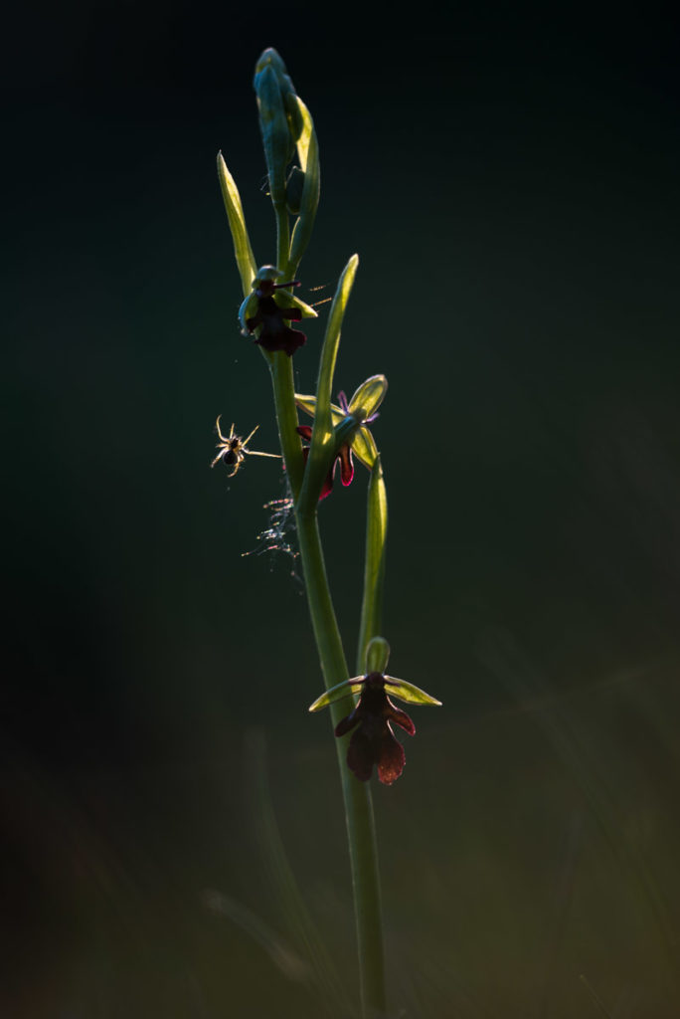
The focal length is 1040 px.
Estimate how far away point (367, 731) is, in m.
0.109
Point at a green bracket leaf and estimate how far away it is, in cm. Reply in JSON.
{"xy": [324, 395], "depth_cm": 11.4}
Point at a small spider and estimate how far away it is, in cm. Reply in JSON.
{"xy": [236, 449], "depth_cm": 13.8}
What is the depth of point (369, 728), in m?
0.109
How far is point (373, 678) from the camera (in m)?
0.111
